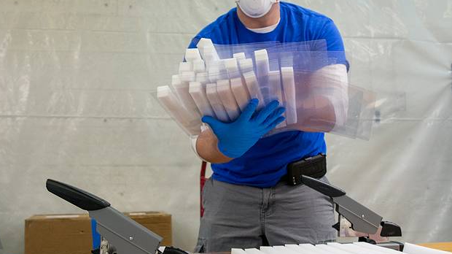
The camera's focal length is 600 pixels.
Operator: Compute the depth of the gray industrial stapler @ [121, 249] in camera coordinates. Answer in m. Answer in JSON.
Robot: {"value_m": 1.06}
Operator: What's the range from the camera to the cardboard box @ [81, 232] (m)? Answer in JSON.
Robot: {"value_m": 2.13}
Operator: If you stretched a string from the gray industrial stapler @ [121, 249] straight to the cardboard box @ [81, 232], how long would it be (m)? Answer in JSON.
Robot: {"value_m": 1.12}
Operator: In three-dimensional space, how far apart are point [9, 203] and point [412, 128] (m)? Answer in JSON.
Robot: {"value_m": 1.69}
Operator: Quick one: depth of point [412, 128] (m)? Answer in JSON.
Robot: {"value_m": 2.59}
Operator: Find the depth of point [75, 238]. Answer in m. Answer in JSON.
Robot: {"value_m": 2.13}
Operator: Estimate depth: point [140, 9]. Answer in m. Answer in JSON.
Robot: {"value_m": 2.42}
